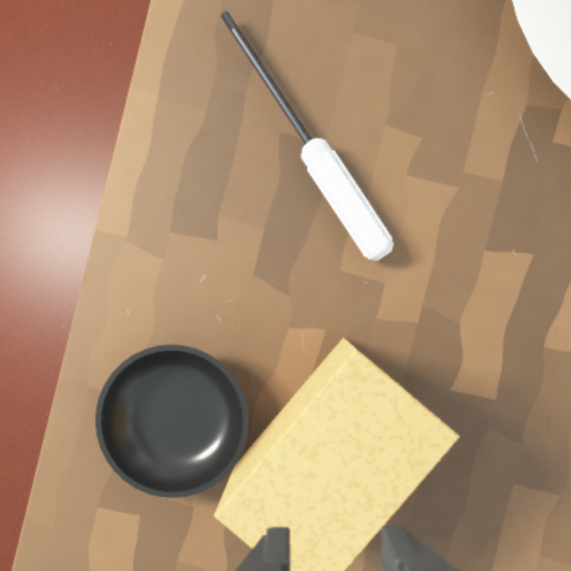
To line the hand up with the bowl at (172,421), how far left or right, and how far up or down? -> left: 0.076 meters and up: 0.003 meters
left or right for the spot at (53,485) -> left
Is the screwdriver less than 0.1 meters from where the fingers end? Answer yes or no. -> no
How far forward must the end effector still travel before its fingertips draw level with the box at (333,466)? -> about 0.078 meters
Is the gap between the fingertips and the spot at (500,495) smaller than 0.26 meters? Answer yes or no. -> yes
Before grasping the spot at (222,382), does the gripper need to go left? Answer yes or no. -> yes
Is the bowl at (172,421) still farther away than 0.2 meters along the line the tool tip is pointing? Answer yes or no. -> no
